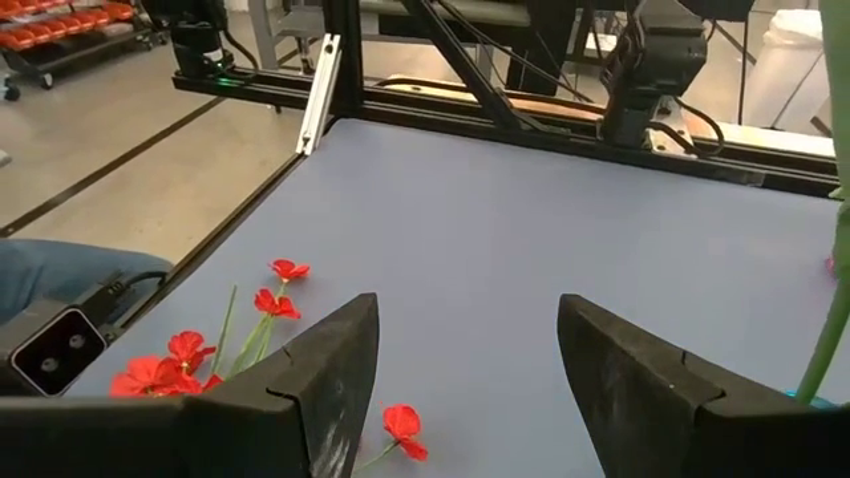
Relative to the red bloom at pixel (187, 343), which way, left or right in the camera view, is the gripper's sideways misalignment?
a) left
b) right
b

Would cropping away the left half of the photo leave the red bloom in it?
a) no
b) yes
a

